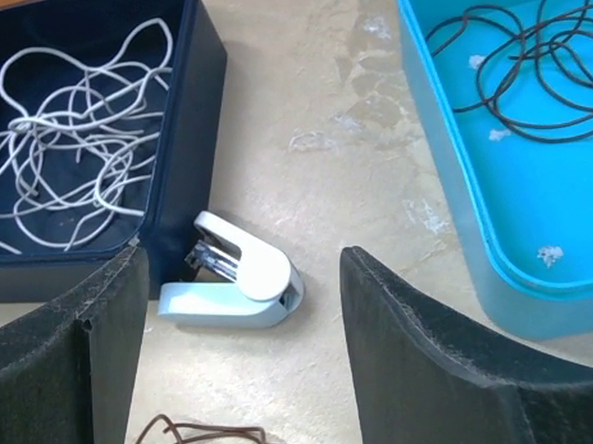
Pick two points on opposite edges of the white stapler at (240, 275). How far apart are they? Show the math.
True span ≈ 4.6 cm
Edge pixels: (214, 327), (258, 240)
Apparent span = √((258 - 214)² + (327 - 240)²) = 97 px
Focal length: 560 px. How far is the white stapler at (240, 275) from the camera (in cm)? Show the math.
Depth = focal length · true span / apparent span = 560 · 4.6 / 97 = 26.6 cm
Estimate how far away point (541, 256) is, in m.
0.244
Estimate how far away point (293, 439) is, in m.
0.241
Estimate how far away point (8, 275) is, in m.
0.278
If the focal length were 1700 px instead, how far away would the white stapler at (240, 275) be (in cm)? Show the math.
Depth = focal length · true span / apparent span = 1700 · 4.6 / 97 = 80.6 cm
